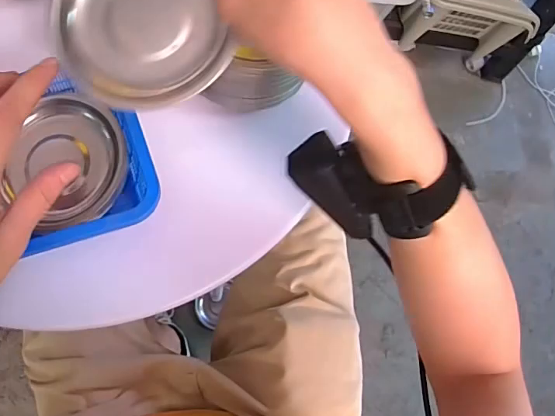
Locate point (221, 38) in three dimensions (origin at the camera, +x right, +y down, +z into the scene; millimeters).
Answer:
(-28, -99, 266)

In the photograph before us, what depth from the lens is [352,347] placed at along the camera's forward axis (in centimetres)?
52.7

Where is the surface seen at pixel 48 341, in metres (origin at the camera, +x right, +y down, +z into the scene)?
(-0.273, 0.167, 0.518)

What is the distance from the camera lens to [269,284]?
568mm

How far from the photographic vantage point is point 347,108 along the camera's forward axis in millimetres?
215

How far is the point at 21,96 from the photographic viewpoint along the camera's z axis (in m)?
0.21

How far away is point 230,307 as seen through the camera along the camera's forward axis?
635 mm

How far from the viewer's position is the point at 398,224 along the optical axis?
0.25m

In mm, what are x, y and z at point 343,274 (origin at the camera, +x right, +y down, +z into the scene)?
(84, 80, 589)

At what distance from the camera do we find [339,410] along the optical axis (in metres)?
0.50

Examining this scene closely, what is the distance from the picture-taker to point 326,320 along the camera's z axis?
20.32 inches

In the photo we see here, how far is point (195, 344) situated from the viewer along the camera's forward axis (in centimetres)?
98.1
